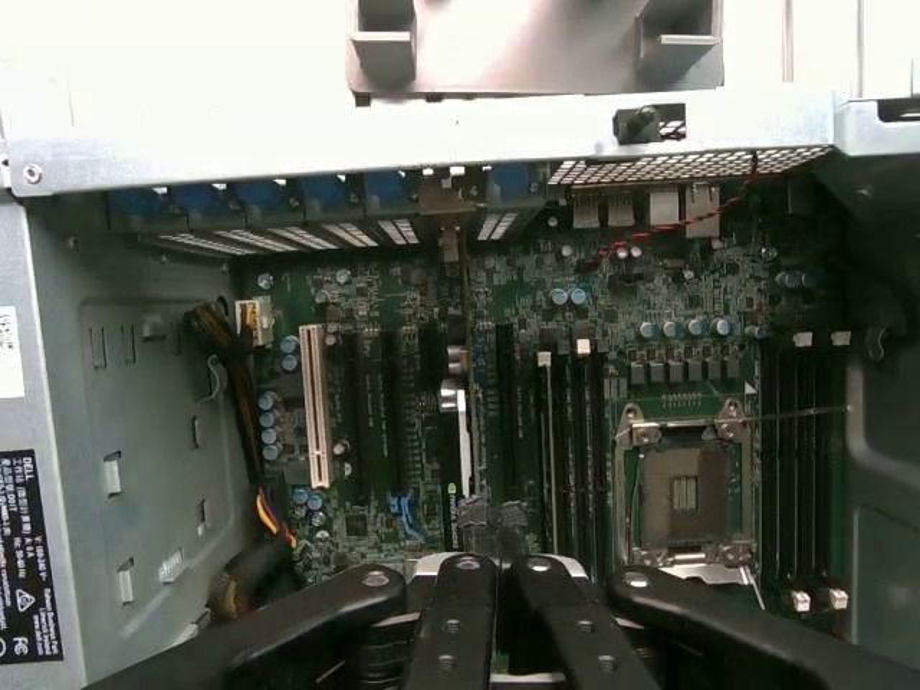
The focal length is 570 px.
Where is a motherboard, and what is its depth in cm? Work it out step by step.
Pixel: (522, 394)
Opposite edges: (261, 416), (840, 398)
Size in pixels = √((840 - 261)² + (416 - 398)²) = 579 px
Actual size ≈ 31.6 cm
Depth = focal length · actual size / size in pixels = 570 · 31.6 / 579 = 31.1 cm
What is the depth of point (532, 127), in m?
0.150
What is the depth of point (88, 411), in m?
0.178
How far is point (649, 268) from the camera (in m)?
0.303
